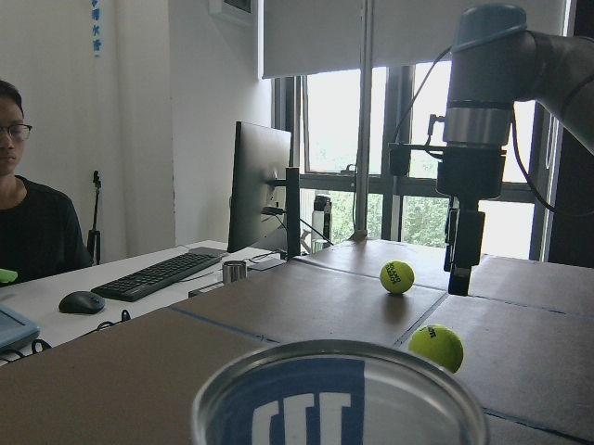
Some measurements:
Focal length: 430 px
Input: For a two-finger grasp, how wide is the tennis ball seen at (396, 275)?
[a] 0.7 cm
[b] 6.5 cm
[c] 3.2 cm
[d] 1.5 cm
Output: b
